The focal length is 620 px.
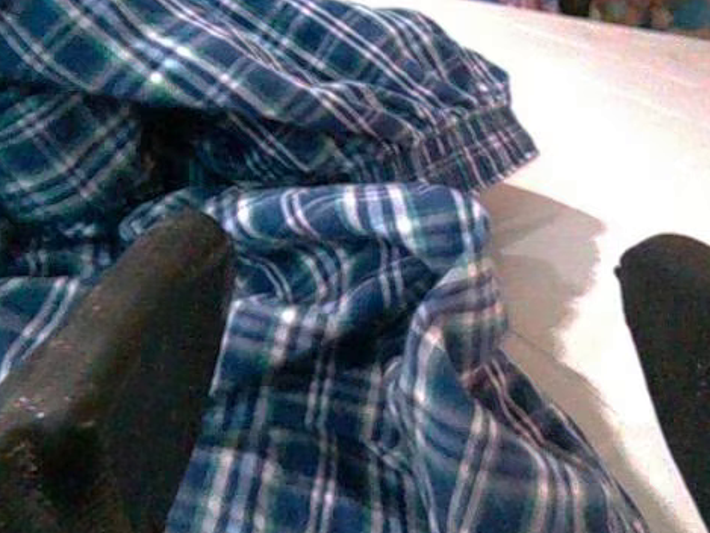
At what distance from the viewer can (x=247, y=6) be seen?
0.744 feet

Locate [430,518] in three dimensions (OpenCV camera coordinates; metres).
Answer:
(0.017, 0.057, 0.140)

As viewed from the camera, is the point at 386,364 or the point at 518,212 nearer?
the point at 386,364

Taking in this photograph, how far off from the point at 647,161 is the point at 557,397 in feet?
0.783

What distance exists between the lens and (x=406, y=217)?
167mm

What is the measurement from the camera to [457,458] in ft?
0.442

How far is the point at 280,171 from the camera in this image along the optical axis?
0.217 meters

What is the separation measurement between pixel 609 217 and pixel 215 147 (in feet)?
0.675

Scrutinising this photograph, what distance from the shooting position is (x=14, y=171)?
0.190 meters

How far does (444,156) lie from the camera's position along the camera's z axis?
25.3 centimetres

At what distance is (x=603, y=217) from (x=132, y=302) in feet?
0.937

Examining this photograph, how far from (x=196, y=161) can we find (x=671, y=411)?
0.176 meters

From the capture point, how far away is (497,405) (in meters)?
0.170

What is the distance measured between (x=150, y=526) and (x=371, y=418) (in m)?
0.095

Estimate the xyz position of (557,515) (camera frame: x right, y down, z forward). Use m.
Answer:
(0.043, 0.053, 0.131)

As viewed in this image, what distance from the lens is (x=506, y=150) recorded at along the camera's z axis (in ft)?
0.946

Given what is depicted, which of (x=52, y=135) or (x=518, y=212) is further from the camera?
(x=518, y=212)

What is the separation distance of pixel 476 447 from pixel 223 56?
0.129 meters

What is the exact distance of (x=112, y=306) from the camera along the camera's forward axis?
71 mm

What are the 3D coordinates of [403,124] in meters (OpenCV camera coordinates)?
(0.018, -0.053, 0.227)

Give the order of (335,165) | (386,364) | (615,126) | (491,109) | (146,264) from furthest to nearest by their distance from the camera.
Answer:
(615,126)
(491,109)
(335,165)
(386,364)
(146,264)

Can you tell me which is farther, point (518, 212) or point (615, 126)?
point (615, 126)

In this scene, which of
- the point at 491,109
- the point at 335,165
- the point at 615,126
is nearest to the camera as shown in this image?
the point at 335,165
